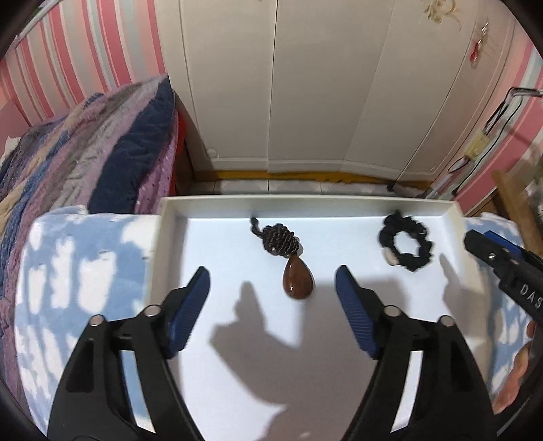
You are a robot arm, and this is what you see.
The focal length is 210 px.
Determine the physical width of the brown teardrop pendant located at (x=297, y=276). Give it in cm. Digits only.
2.3
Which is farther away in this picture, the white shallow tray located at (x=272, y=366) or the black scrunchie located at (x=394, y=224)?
black scrunchie
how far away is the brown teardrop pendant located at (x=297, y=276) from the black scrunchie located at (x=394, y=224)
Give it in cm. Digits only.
11.3
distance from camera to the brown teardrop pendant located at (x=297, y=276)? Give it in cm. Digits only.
16.1
